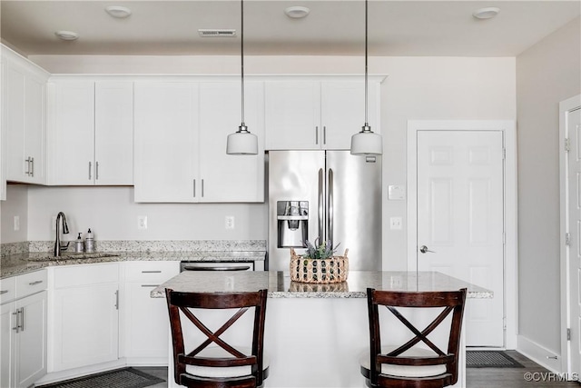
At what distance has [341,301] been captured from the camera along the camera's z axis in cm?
259

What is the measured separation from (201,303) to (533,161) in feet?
11.1

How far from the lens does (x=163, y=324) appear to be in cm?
398

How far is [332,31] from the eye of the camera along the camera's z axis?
3.93m

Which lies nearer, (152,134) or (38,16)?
(38,16)

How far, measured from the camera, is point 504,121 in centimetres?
459

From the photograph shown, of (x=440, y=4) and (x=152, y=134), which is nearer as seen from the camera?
(x=440, y=4)

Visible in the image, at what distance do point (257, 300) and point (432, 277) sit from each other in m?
1.23

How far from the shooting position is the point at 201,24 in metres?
3.79

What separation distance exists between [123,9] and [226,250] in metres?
2.17

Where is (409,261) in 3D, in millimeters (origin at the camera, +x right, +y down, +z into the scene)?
(1078, 607, 4531)

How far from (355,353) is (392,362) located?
0.55 meters

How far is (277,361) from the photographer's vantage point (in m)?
2.59

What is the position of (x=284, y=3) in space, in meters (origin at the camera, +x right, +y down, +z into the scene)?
(-0.04, -1.28, 3.38)

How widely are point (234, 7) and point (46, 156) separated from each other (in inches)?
79.8

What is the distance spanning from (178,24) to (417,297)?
2773 mm

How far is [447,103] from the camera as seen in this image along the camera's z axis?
15.1 ft

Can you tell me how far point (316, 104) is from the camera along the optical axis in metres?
4.23

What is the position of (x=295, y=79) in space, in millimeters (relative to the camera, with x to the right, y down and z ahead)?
(42, -966, 4238)

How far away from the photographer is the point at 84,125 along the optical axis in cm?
422
